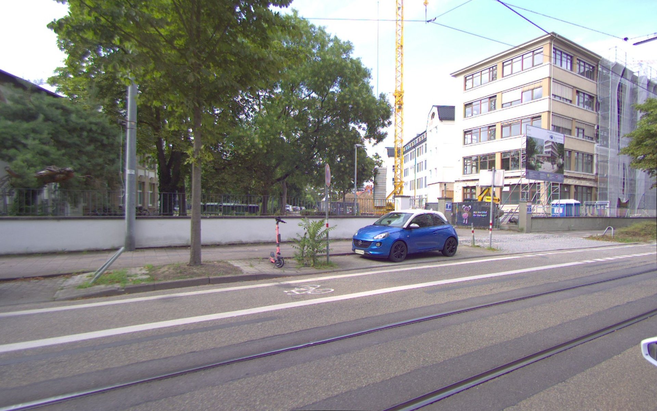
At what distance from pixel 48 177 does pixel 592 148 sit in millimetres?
57177

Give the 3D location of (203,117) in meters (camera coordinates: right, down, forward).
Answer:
(-2.99, -2.03, 7.89)

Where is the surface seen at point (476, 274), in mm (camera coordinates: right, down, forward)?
(3180, 1404, 7351)

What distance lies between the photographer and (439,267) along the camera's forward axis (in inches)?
337

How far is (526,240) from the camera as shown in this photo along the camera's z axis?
16.6 metres

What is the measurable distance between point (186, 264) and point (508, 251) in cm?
1078

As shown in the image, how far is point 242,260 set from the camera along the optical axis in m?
8.70

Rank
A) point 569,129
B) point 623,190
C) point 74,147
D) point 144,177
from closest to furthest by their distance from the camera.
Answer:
1. point 74,147
2. point 144,177
3. point 569,129
4. point 623,190

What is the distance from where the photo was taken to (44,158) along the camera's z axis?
11925mm

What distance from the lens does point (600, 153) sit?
4473cm

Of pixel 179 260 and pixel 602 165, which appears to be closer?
pixel 179 260

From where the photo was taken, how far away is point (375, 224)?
1036cm

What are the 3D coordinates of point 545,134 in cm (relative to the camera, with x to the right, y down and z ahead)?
(1528, -504, 2395)

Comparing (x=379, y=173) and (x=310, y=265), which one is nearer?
(x=310, y=265)

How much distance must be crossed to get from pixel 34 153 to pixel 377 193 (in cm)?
3743

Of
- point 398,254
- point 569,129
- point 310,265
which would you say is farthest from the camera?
point 569,129

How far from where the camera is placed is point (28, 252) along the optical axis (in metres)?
9.18

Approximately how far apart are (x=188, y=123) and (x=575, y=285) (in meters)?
8.65

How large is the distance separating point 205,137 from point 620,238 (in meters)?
21.7

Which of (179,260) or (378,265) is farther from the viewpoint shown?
(378,265)

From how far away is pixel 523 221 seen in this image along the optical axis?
21.5 meters

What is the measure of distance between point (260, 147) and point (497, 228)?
15.9m

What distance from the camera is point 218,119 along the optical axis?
26.5 feet
